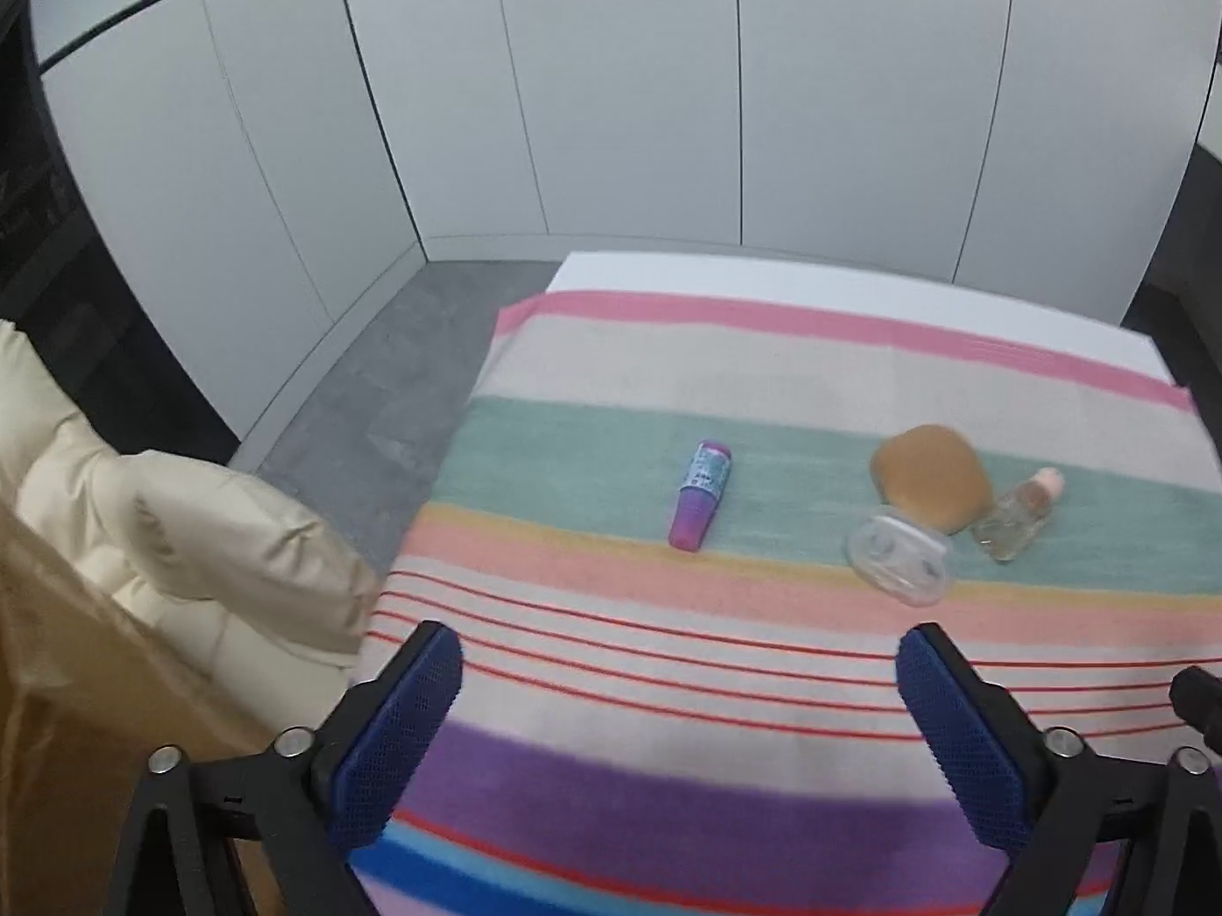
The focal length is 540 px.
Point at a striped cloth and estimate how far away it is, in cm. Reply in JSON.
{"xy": [770, 726], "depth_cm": 20.6}
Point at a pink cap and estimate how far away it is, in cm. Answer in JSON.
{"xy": [1050, 481], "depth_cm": 23.9}
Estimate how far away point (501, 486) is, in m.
0.284
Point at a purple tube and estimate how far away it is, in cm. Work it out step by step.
Location: (702, 507)
Edges: (678, 548), (720, 444)
Span in the image = sqrt((720 - 678)^2 + (548 - 444)^2) = 112 px
True span ≈ 5.7 cm
Depth = focal length * true span / span in the image = 540 * 5.7 / 112 = 27.5 cm
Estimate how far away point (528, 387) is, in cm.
33.0
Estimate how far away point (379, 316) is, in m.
1.198
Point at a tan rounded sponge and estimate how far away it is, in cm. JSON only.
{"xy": [930, 478], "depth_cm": 25.4}
